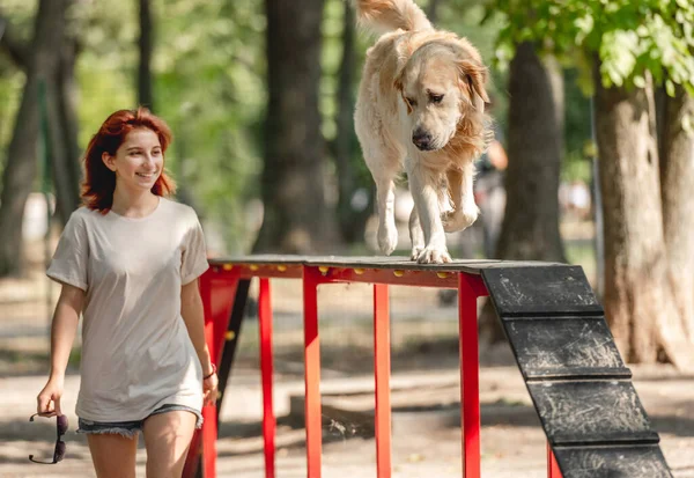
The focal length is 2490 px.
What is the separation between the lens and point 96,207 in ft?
32.3

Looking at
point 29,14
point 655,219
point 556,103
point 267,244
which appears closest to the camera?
point 655,219

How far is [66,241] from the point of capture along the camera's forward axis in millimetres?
9594

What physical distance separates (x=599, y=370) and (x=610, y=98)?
48.0ft

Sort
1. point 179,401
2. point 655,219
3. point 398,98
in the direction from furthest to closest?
point 655,219 > point 398,98 > point 179,401

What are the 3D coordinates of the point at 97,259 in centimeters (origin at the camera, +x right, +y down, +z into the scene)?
(-96, 8, 955)

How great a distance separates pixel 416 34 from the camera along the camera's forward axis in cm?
1266

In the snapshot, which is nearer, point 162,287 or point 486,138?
point 162,287

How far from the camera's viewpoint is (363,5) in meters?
14.2

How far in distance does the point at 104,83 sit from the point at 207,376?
59806mm

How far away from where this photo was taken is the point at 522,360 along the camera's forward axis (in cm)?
830

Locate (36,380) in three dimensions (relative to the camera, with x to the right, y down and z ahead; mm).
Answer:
(-3425, 1556, 27469)

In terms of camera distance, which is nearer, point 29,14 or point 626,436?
point 626,436

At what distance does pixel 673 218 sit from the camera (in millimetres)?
23906

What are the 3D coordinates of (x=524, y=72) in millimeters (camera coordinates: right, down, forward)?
(1996, -1872, 28000)

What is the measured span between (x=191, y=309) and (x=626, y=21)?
9419 millimetres

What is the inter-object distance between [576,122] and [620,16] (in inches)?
1509

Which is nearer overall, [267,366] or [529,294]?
[529,294]

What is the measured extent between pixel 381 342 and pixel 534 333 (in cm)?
439

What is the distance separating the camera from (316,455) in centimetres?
1324

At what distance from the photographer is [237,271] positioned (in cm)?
1523

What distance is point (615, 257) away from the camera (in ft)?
75.9

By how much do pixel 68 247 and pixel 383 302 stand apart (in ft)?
12.4
